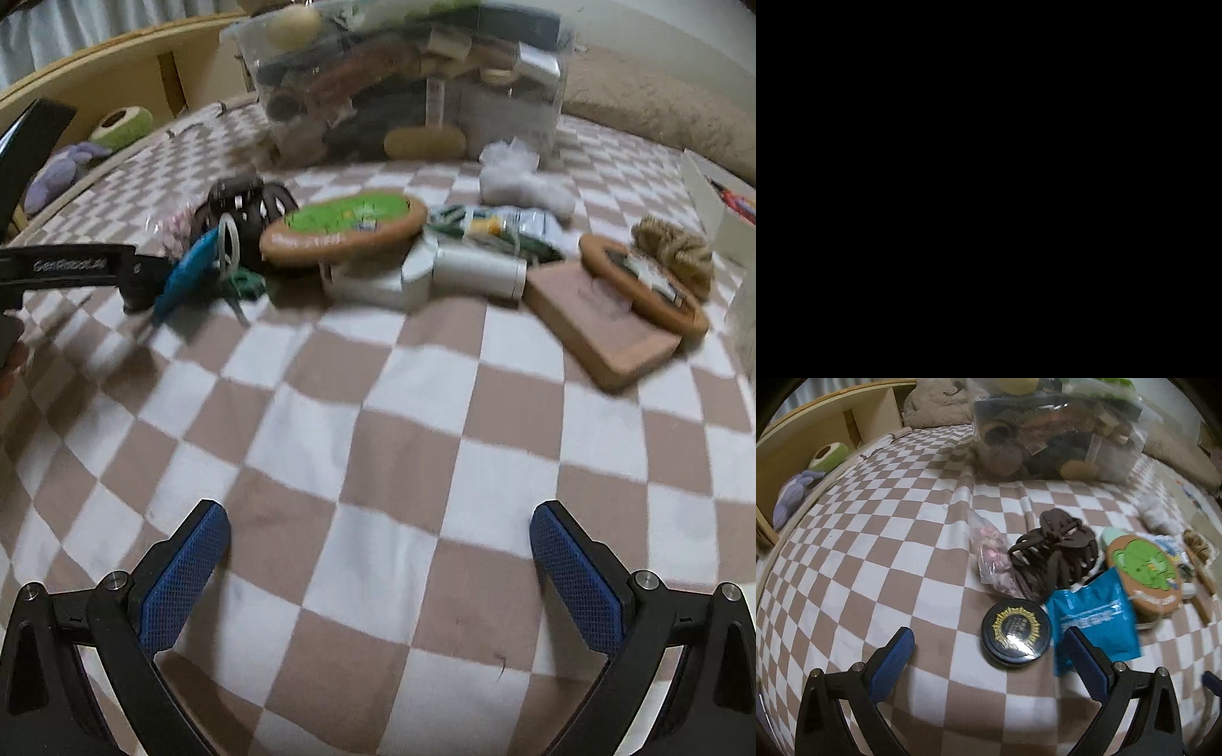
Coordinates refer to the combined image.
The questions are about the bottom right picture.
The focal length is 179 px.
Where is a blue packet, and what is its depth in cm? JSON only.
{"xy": [1091, 619], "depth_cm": 10.0}
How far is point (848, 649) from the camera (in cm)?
11.0
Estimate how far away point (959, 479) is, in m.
0.255
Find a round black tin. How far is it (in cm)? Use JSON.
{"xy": [1015, 637], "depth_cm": 11.0}
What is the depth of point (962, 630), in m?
0.129
